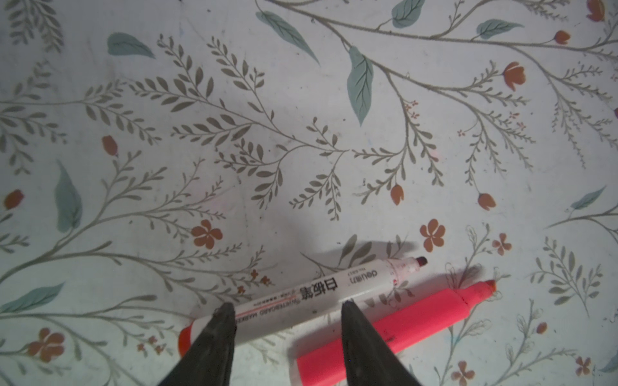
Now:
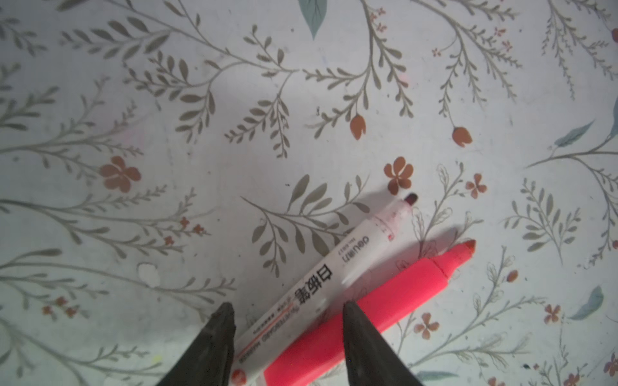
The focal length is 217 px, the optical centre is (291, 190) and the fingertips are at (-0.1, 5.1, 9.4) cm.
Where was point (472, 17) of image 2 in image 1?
[490, 104]
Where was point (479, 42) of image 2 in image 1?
[497, 123]
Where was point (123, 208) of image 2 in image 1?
[207, 262]
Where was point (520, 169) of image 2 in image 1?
[541, 229]
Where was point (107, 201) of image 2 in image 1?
[195, 256]
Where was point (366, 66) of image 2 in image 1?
[403, 145]
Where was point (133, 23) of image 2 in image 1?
[224, 119]
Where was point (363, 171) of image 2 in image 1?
[402, 231]
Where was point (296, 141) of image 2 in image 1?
[346, 206]
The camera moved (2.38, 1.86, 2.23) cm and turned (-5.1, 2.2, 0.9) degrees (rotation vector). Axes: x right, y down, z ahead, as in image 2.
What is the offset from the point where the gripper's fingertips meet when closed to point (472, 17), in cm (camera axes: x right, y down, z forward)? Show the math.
Same point in image 1: (490, 104)
Lens distortion: small
Without the rotation = (490, 104) rotated by (5.1, -2.2, -0.9) degrees = (481, 81)
Shift in y = 81 − 17 = 64 px
Pixels from centre = 81 − 190 = -109 px
Depth = (focal length × move down − pixels from centre × move ahead) ÷ shift = (217 × 1.86 − (-109) × 2.23) ÷ 64 = (403.62 − (-243.07)) ÷ 64 = 646.69 ÷ 64 = 10.1 cm
Right of the camera ≈ 8.5 cm
Down from the camera ≈ -7.6 cm
From the fingertips = (right, down, depth) − fingertips = (8.5, -7.6, 10.1) − (-0.1, 5.1, 9.4) = (8.6, -12.7, 0.7) cm
Between the fingers? no
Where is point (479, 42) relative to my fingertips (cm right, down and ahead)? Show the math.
Same point in image 1: (497, 123)
Lens distortion: small
Without the rotation = (497, 123) rotated by (5.1, -2.2, -0.9) degrees = (487, 101)
Shift in y = 101 − 42 = 59 px
Pixels from centre = 101 − 190 = -89 px
Depth = (focal length × move down − pixels from centre × move ahead) ÷ shift = (217 × 1.86 − (-89) × 2.23) ÷ 59 = (403.62 − (-198.47)) ÷ 59 = 602.09 ÷ 59 = 10.2 cm
Right of the camera ≈ 8.9 cm
Down from the camera ≈ -6.6 cm
From the fingertips = (right, down, depth) − fingertips = (8.9, -6.6, 10.2) − (-0.1, 5.1, 9.4) = (9.0, -11.7, 0.8) cm
Between the fingers? no
